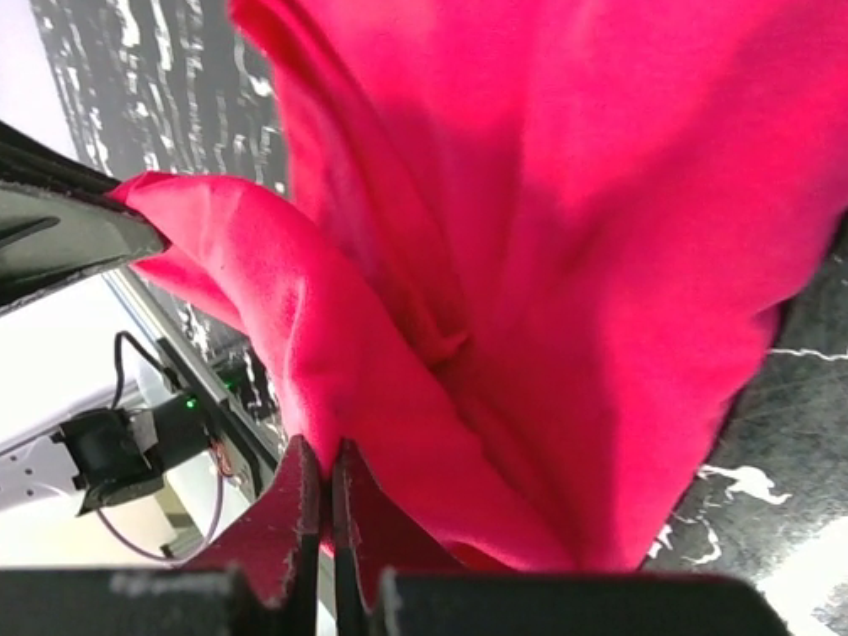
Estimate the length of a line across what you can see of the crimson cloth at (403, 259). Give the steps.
Real span ≈ 20.1 cm
Edge pixels: (150, 259), (818, 259)
Span in the image = 818 - 150 = 668 px
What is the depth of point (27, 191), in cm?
21.5
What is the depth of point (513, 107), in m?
0.172
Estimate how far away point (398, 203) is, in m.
0.219
